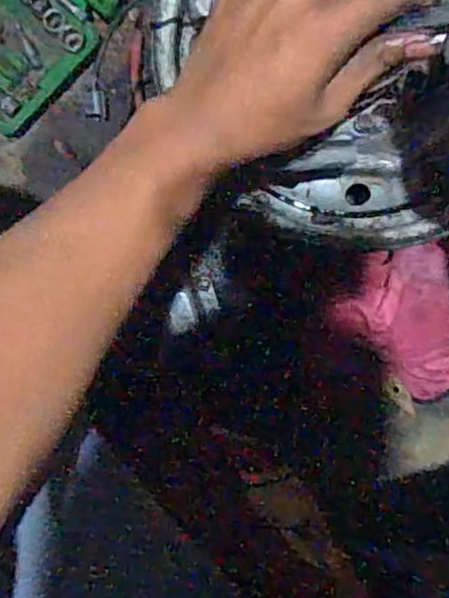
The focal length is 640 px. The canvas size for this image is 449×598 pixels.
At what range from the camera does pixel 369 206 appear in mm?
575

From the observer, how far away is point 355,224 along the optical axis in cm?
57.9

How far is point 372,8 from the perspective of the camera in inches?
11.88

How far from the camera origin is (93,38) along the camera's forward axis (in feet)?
2.24

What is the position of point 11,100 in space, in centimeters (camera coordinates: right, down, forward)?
(-22.9, -21.5, 68.6)

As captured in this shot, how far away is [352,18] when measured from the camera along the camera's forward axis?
30.2 centimetres

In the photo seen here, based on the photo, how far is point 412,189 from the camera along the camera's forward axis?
56.9 cm

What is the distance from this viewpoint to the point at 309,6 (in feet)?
0.97

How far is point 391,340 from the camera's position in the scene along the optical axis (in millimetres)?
598

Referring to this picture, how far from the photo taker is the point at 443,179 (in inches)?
22.21
